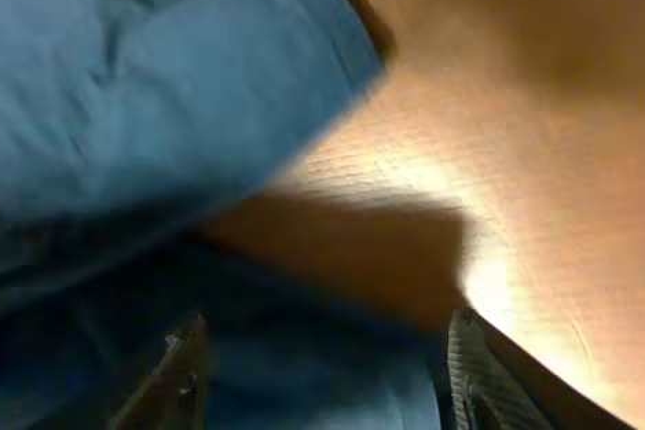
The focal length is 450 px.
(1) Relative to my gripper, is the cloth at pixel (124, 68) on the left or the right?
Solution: left
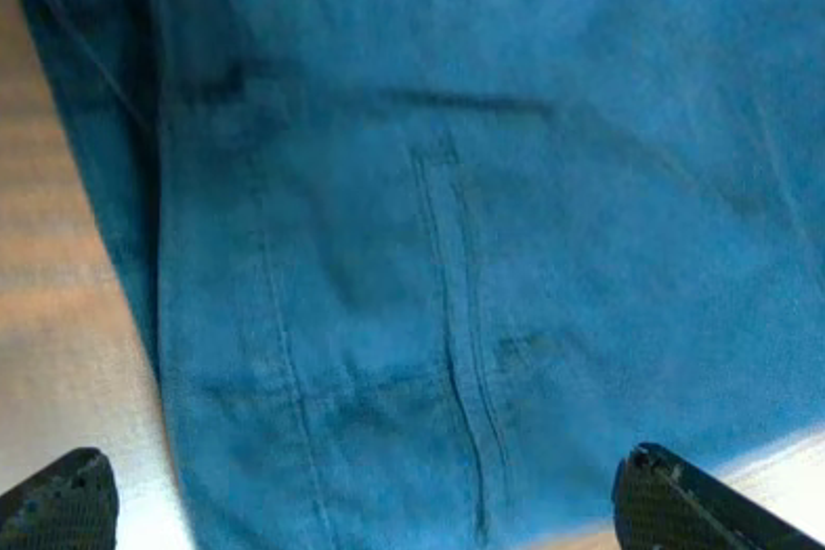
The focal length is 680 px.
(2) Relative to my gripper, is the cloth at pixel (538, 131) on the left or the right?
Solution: right
